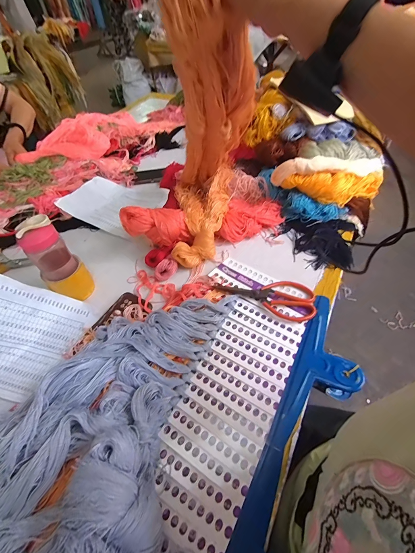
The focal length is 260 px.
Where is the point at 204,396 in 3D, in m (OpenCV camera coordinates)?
(-0.005, 0.197, 0.428)

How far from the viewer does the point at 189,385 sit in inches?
17.19

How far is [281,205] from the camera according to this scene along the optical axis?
674mm

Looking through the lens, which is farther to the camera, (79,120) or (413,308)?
(413,308)

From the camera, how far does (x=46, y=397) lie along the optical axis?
0.40m

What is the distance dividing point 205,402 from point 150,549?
0.18 m

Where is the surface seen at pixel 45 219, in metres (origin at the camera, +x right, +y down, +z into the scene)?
(-0.286, -0.101, 0.460)

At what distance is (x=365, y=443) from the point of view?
9.39 inches

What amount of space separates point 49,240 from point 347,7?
51.3cm

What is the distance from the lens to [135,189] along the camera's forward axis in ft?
2.74

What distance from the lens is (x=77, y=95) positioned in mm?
2026

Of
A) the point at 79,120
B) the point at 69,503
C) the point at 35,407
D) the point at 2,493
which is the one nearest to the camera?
the point at 69,503

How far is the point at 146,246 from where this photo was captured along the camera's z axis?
2.186ft

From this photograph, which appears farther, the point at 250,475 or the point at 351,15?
the point at 250,475

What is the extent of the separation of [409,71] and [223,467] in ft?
1.69

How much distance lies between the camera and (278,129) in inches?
27.67

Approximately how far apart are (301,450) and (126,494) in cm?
32.3

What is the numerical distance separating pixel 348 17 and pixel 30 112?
1.21 meters

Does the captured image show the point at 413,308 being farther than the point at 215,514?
Yes

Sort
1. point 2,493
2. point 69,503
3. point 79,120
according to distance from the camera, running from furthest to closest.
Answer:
point 79,120, point 2,493, point 69,503

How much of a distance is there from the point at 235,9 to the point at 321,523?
1.807 ft

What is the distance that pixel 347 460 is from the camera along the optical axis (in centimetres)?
24.7

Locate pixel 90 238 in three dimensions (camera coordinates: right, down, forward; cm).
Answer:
(-31.7, -10.2, 70.5)
